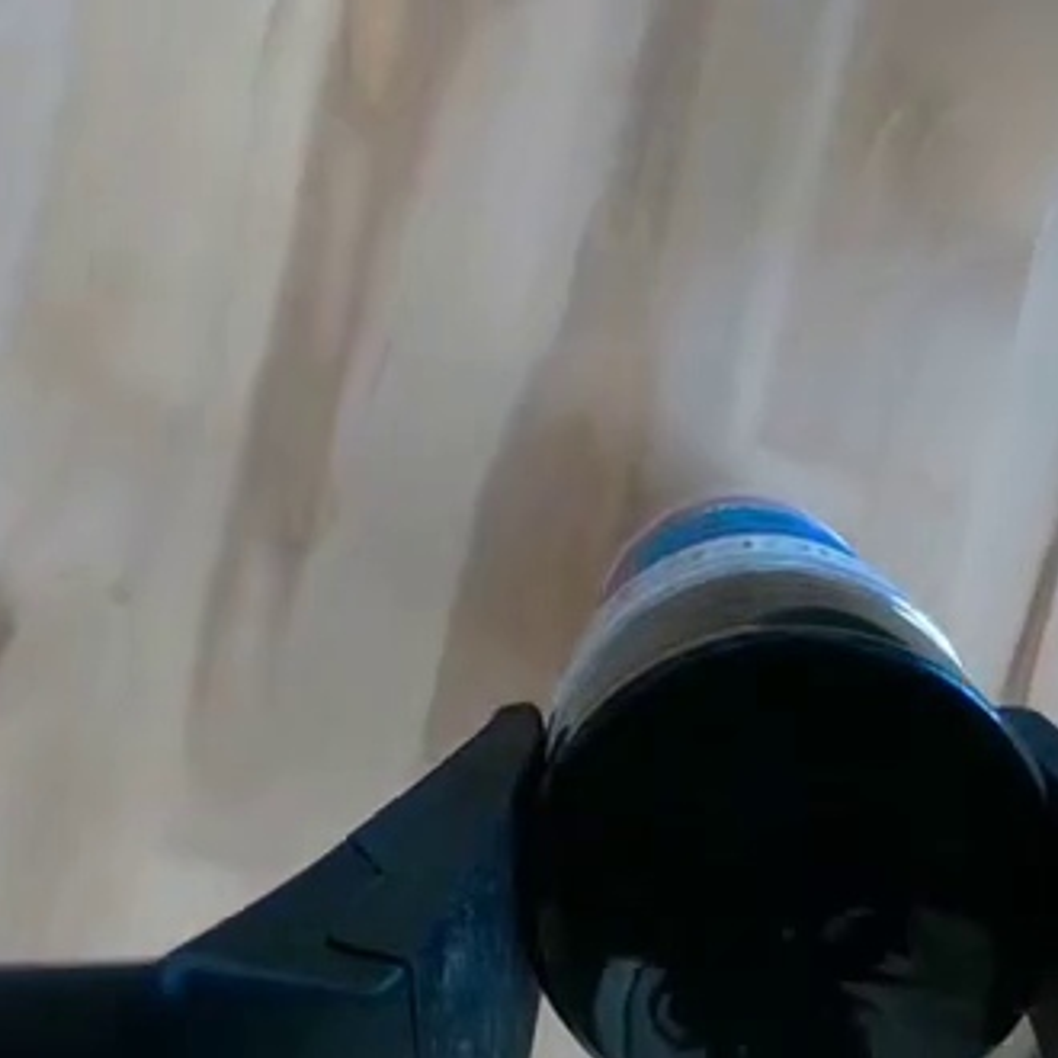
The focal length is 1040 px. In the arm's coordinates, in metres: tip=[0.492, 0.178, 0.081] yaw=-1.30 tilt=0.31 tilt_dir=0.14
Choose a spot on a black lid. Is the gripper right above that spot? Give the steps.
Black lid: at (777, 825)
Where the gripper would land: (774, 754)
Error right in the image ≈ -0.004 m
Error up in the image ≈ 0.000 m
Image right, in the arm's axes = (cos(yaw), sin(yaw)) = (cos(-1.30), sin(-1.30)) = (0.267, -0.964)
Image up, in the arm's axes = (-sin(yaw), cos(yaw)) = (0.964, 0.267)
Move = error right · image right + error up · image up = -0.004 · (0.267, -0.964) + 0.000 · (0.964, 0.267) = (-0.001, 0.004) m
Target = tip + move = (0.492, 0.178) + (-0.001, 0.004) = (0.491, 0.182) m
Length of the move = √((-0.001)² + 0.004²) = 0.004 m
Lined up (within 0.02 m)? 0.004 < 0.02, so yes
